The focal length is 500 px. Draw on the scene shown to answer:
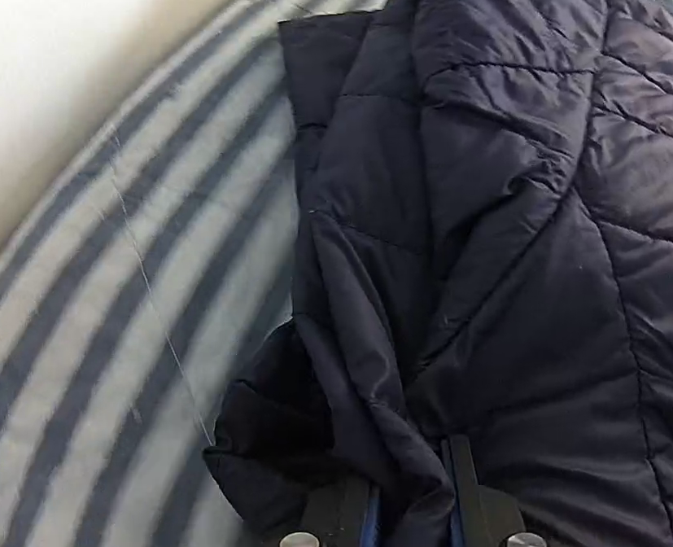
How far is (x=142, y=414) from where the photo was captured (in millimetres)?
150

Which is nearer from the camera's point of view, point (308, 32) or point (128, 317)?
point (128, 317)

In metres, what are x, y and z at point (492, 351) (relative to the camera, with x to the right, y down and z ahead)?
(0.039, 0.019, 0.120)

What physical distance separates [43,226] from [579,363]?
0.20 metres

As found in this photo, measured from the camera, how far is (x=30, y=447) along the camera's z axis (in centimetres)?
13.6

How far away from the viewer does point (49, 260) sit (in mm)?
170

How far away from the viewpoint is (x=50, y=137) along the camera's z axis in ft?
0.65

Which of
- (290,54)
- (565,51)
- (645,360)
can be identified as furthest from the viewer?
(290,54)

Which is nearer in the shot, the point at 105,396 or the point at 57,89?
the point at 105,396

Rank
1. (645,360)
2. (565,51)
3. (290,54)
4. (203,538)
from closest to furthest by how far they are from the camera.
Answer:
(645,360)
(203,538)
(565,51)
(290,54)

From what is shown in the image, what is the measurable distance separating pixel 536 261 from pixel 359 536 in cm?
8.3

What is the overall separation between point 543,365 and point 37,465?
0.16 m

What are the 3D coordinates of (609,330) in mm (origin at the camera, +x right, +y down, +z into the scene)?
(71, 14, 116)

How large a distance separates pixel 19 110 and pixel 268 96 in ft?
0.39

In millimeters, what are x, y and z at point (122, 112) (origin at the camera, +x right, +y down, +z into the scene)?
(-104, -78, 215)

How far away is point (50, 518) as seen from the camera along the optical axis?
126 millimetres

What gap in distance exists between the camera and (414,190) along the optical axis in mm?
140

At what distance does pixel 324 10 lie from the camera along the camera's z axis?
0.28 meters

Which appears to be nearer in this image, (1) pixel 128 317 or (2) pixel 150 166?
(1) pixel 128 317

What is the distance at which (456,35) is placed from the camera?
15.3 centimetres

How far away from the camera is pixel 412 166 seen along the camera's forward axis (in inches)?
5.65

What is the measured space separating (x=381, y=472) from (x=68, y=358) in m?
0.12

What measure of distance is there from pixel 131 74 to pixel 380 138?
0.17 meters
